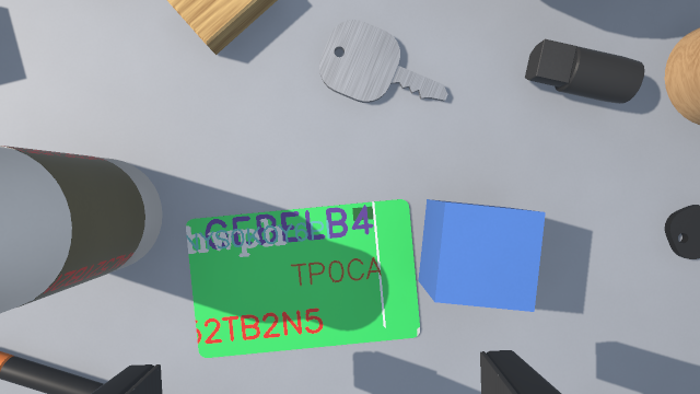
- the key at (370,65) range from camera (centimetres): 17
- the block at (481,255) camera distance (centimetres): 14
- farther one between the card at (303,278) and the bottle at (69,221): card
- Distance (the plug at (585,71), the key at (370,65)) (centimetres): 8
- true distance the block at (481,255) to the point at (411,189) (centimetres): 4
